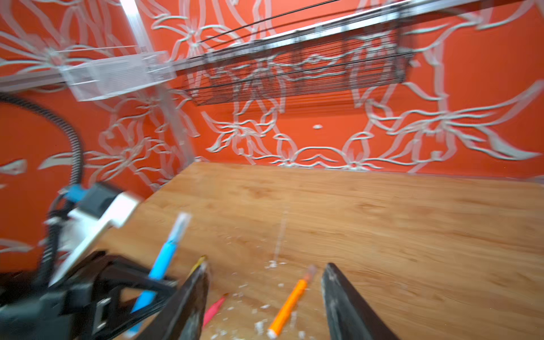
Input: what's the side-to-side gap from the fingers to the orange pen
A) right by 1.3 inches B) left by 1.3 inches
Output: A)
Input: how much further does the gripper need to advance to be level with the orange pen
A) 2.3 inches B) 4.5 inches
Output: B)
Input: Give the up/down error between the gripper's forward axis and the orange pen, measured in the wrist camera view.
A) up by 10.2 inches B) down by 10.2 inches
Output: B)
